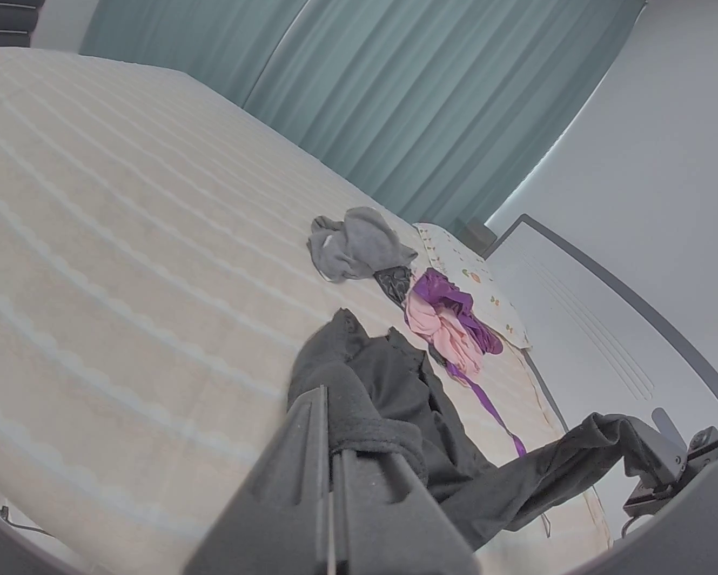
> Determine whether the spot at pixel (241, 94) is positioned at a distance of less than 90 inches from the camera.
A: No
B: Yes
B: Yes
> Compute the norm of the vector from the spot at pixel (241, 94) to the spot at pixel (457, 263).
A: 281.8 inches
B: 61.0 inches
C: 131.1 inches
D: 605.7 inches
B: 61.0 inches
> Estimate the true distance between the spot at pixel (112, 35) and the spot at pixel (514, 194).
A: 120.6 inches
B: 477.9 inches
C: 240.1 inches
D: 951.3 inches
A: 120.6 inches
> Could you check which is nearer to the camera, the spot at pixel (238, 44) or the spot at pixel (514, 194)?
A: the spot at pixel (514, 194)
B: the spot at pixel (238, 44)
B: the spot at pixel (238, 44)
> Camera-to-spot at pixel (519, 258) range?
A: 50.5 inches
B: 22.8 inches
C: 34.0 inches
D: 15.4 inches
A: 50.5 inches
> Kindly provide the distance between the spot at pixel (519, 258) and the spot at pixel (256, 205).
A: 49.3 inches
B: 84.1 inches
A: 49.3 inches
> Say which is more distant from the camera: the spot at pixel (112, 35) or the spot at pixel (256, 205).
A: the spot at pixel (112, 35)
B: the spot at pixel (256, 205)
A: the spot at pixel (112, 35)
